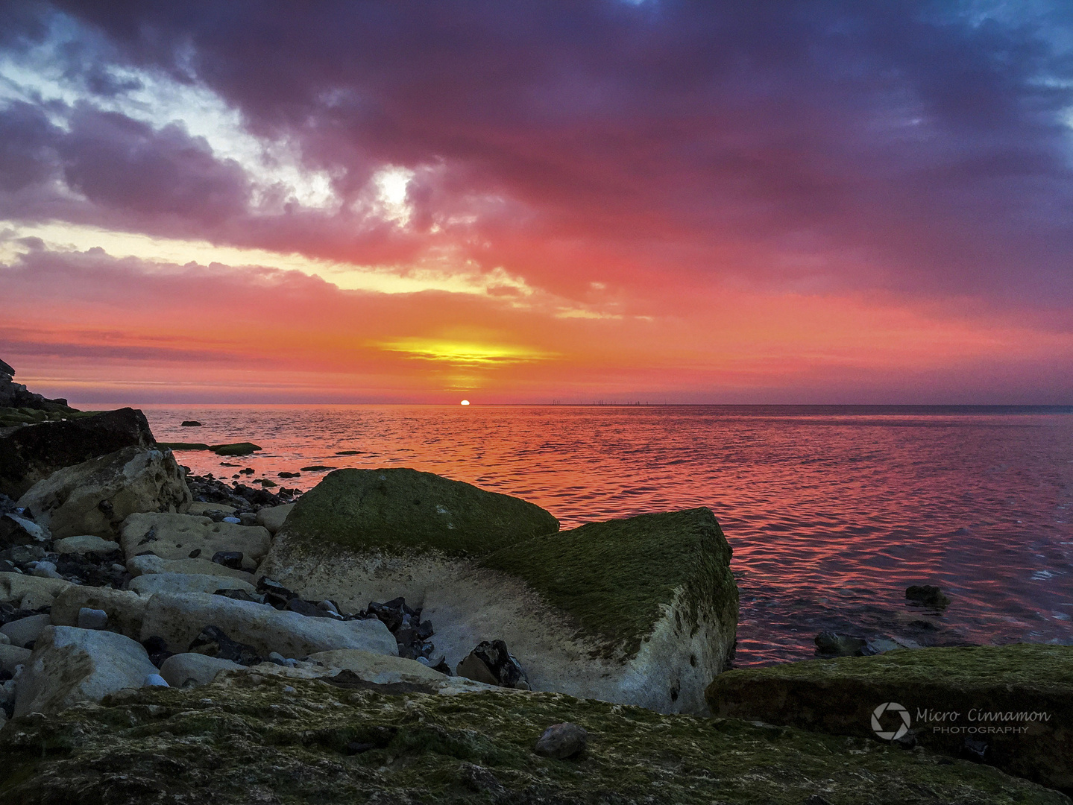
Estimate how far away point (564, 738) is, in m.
3.162
